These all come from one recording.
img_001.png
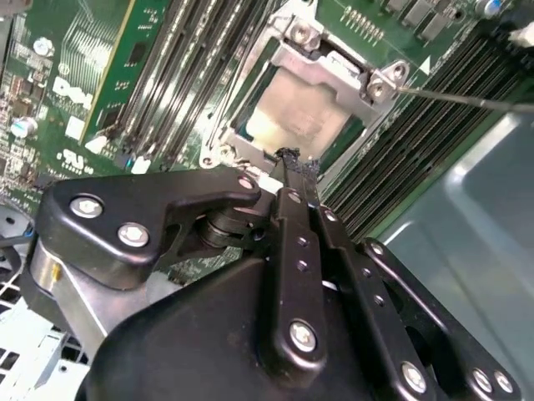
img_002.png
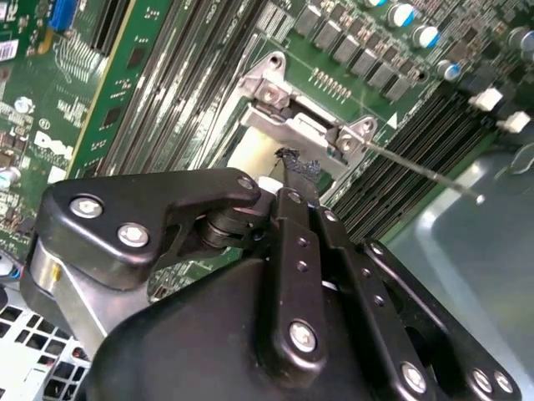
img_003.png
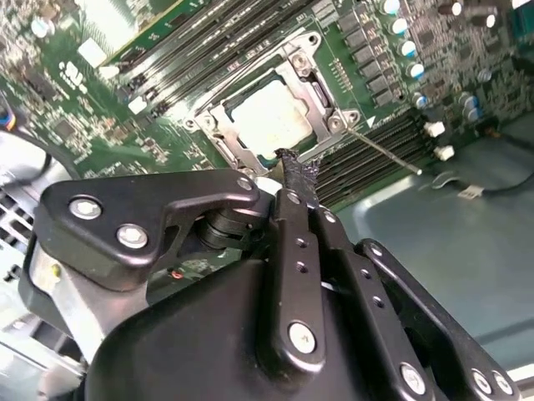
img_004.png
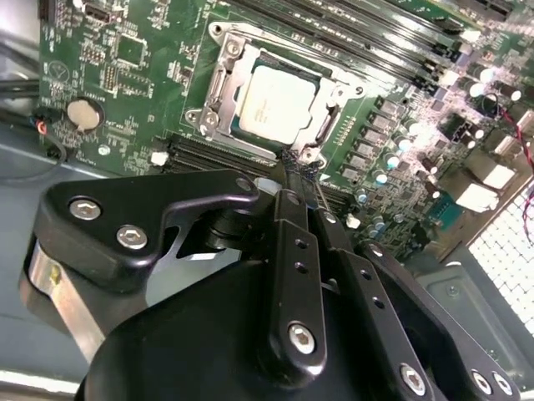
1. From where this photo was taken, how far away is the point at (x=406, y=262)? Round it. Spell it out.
Twenty-nine centimetres
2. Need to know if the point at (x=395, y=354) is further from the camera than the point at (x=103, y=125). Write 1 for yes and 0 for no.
0
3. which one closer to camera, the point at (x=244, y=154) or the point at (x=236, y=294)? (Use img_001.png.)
The point at (x=236, y=294)
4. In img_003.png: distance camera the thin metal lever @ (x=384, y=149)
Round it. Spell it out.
Twenty-three centimetres
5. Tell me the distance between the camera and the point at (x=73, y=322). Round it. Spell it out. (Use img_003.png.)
Seven centimetres
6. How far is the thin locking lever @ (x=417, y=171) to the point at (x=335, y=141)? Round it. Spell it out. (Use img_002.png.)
Five centimetres
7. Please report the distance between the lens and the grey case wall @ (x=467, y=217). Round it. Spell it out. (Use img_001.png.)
Seventeen centimetres
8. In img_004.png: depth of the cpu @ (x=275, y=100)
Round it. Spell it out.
Twenty centimetres
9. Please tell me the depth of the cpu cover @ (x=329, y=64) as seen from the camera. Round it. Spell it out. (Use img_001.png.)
Fifteen centimetres
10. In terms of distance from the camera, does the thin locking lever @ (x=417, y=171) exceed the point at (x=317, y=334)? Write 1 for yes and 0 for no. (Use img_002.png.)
1
